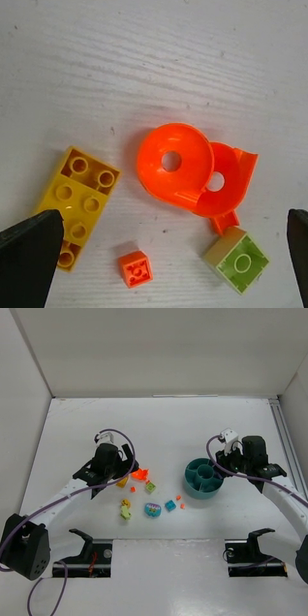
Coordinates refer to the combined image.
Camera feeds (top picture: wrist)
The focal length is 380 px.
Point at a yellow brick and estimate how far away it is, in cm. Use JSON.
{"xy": [76, 205], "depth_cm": 20.3}
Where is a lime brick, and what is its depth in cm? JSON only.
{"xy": [235, 261], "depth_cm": 24.9}
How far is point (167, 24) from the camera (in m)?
0.231
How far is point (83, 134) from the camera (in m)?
0.218
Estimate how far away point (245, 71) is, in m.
0.258
